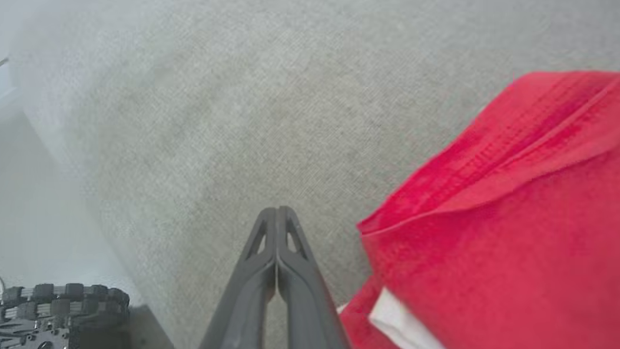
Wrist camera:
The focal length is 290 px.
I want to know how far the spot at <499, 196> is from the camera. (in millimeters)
113
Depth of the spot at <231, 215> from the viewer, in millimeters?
165
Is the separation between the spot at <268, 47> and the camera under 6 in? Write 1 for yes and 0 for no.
0
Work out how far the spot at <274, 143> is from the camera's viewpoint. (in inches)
7.1
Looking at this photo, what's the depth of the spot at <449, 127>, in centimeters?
16.5
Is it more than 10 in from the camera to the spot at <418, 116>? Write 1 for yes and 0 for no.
0
